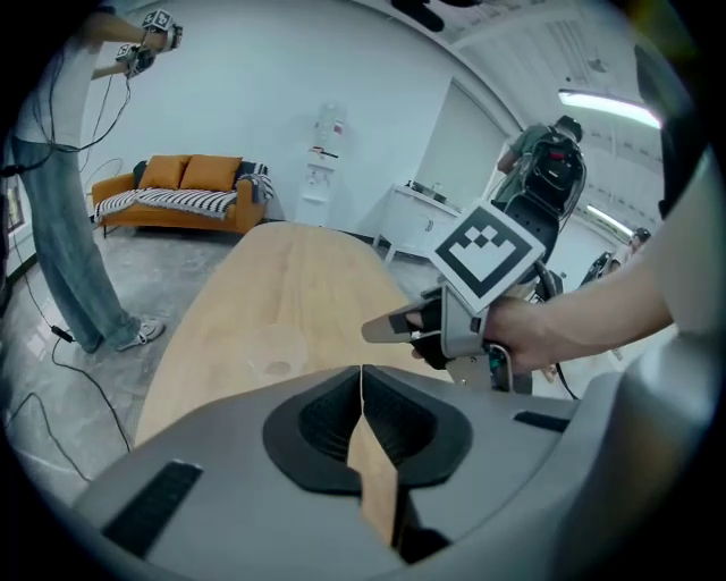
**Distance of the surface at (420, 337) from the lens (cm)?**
15.5

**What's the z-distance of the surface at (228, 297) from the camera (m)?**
0.279

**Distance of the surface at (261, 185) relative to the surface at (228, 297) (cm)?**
120.7

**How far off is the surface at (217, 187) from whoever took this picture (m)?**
1.060

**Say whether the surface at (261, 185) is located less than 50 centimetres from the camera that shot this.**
No

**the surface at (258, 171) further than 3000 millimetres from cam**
No

